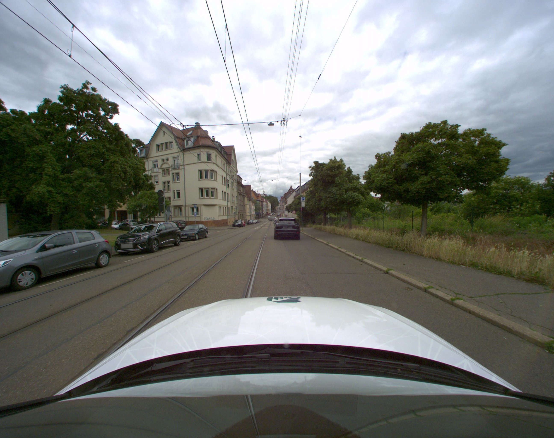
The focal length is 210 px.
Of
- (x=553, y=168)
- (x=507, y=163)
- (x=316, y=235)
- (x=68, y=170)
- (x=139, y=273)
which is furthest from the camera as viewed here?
(x=316, y=235)

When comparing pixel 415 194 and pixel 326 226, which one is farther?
pixel 326 226

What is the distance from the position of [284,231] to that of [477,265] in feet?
34.2

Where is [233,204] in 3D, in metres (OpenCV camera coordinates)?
(-12.16, -3.35, 53.76)

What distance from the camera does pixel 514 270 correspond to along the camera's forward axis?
482cm

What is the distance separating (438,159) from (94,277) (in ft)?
38.8

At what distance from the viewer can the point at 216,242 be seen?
47.1ft

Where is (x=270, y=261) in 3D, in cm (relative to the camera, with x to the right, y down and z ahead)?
(-38, 152, 727)

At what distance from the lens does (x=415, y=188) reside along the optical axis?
7480 millimetres

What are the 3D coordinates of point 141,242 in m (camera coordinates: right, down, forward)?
(-7.10, 1.26, 10.56)

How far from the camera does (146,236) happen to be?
36.1ft

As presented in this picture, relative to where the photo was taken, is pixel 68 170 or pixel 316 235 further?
pixel 316 235

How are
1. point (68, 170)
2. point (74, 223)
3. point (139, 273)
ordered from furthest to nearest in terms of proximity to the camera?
1. point (74, 223)
2. point (68, 170)
3. point (139, 273)

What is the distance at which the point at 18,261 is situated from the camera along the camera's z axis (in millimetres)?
5216

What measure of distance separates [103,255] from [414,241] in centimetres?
1220

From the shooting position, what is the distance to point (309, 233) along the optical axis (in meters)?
20.6

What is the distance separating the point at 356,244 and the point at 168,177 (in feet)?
133

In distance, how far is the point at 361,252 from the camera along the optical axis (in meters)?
8.76

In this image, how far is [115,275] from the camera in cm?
582

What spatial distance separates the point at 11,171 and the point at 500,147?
844 inches

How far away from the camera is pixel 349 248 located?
10078mm

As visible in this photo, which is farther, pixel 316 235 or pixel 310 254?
pixel 316 235

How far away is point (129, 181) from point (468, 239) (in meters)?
16.7
